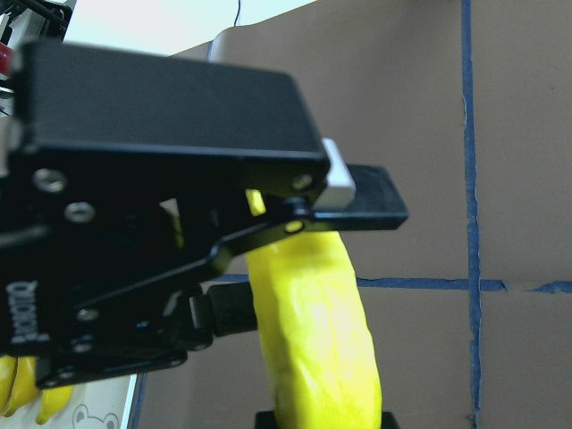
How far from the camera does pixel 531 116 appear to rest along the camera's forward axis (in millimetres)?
388

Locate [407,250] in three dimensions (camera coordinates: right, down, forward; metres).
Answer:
(0.120, 0.037, 0.409)

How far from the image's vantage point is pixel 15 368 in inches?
25.06

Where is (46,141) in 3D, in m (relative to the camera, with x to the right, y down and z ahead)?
(-0.044, -0.013, 0.075)

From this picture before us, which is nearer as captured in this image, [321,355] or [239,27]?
[321,355]

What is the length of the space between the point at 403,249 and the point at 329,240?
0.288 m

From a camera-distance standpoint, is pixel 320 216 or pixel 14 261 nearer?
pixel 14 261

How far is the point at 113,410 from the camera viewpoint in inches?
21.20

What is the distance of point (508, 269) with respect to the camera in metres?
0.358

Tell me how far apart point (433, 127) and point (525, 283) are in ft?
0.592

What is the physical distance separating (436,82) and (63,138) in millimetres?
446

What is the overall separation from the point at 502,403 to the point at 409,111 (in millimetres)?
297

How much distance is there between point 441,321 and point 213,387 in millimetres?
268

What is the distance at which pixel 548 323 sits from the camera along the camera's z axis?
1.084 feet

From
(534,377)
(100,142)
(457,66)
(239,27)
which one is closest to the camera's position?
(100,142)

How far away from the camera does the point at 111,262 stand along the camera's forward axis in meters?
0.105

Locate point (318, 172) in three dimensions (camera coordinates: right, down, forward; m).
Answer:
(0.008, -0.010, 0.103)

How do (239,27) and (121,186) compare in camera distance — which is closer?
(121,186)

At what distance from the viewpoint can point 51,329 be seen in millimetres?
115

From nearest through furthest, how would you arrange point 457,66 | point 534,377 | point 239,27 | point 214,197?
point 214,197, point 534,377, point 457,66, point 239,27

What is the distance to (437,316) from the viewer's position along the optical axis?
1.231ft

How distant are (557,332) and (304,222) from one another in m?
0.312

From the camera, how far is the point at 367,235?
43.6cm
